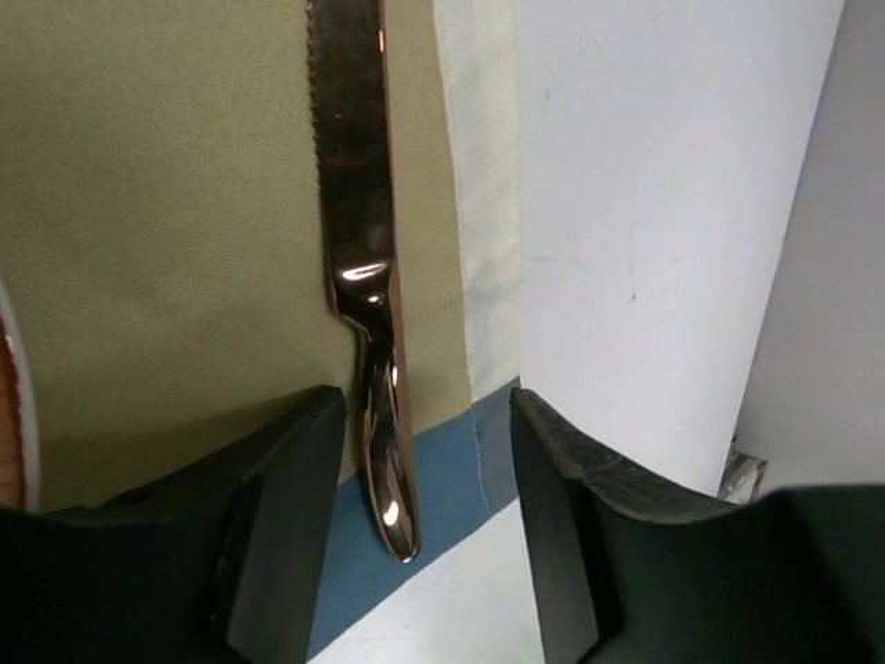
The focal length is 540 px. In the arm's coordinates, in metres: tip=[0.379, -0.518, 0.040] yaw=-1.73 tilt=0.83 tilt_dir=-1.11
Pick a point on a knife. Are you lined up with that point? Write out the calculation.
Knife: pixel (346, 28)
Spot straight below the gripper: (401, 383)
Error right in the image ≈ -0.012 m
Error up in the image ≈ 0.089 m
Image right, in the arm's axes = (cos(yaw), sin(yaw)) = (cos(-1.73), sin(-1.73)) = (-0.159, -0.987)
Image up, in the arm's axes = (-sin(yaw), cos(yaw)) = (0.987, -0.159)
Move = error right × image right + error up × image up = -0.012 × (-0.159, -0.987) + 0.089 × (0.987, -0.159) = (0.090, -0.002) m
Goal = tip + move = (0.379, -0.518) + (0.090, -0.002) = (0.469, -0.520) m
Length of the move = √(0.090² + (-0.002)²) = 0.090 m
Lined up (within 0.02 m)? 0.090 ≥ 0.02, so no
